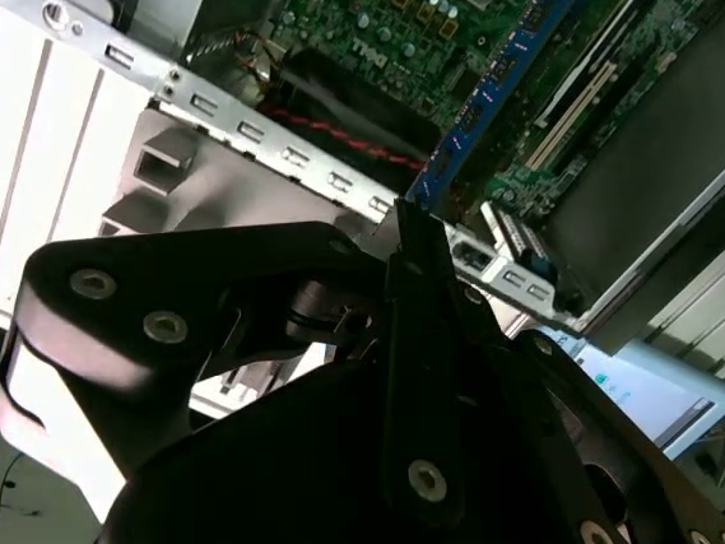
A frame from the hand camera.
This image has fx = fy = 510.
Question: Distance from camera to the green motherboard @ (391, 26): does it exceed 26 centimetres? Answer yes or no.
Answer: Yes.

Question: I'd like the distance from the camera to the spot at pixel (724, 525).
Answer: 9 centimetres.

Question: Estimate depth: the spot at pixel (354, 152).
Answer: 23 centimetres.

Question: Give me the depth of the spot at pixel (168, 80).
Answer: 21 centimetres.

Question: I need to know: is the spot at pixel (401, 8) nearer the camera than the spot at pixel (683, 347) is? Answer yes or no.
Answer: Yes.

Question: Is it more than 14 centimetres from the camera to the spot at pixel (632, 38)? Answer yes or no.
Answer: Yes.

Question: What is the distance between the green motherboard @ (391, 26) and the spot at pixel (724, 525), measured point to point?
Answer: 33 centimetres.

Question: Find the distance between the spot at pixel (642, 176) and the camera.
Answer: 29 centimetres.

